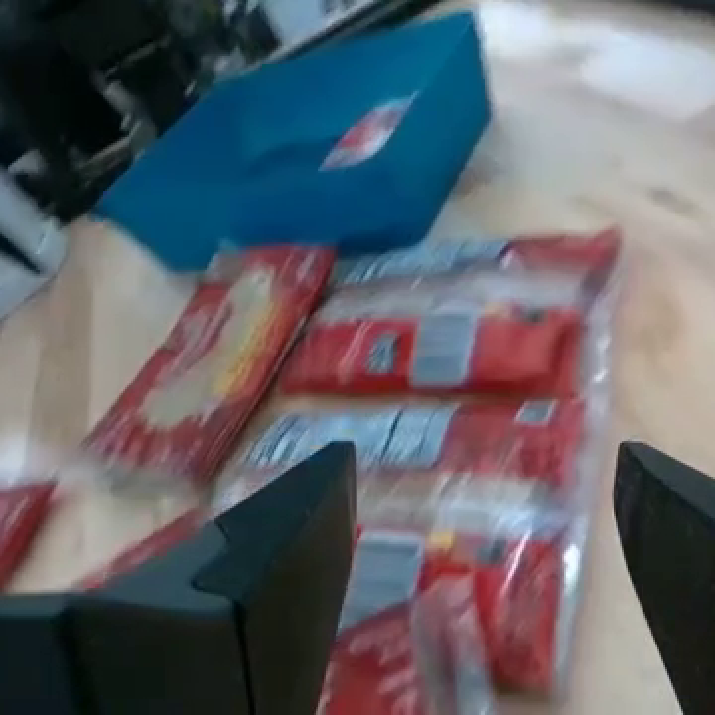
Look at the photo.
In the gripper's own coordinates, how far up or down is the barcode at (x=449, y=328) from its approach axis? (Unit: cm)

down 3.0 cm

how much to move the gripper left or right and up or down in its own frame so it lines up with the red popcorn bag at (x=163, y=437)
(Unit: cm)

left 13.9 cm, then down 8.9 cm

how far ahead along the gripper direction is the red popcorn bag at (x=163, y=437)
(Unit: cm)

18.3 cm

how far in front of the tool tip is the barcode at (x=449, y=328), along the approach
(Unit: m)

0.176 m

